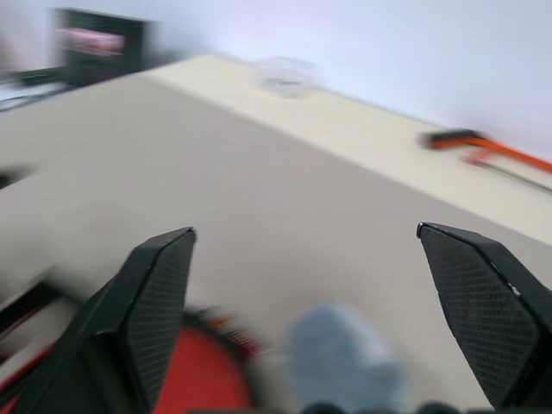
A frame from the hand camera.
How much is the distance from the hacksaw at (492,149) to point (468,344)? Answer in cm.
My estimate is 58.0 cm.

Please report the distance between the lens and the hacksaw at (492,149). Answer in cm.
About 54.8 cm.

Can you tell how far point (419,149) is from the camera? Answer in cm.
About 55.7 cm from the camera.

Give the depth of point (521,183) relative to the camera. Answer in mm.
The depth is 490 mm.

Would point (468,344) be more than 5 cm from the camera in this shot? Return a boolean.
True

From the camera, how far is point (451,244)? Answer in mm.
Approximately 87 mm.

